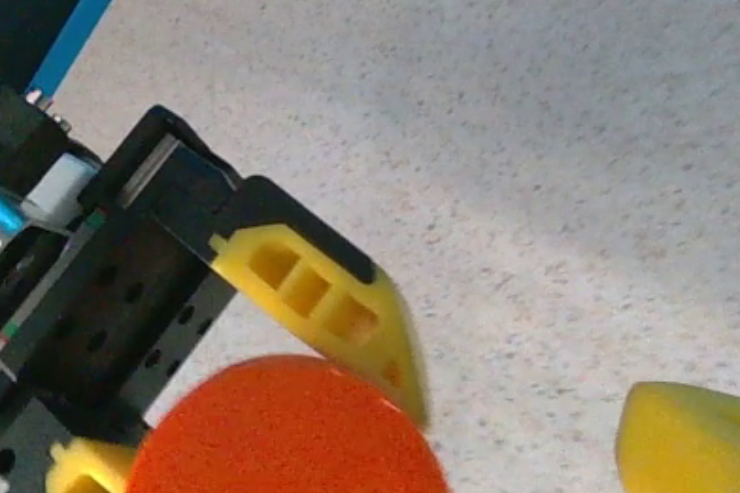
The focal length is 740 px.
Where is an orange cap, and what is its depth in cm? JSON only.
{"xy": [285, 480], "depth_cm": 10.7}
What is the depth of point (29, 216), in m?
0.133
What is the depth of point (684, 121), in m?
0.362
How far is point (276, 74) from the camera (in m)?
0.560
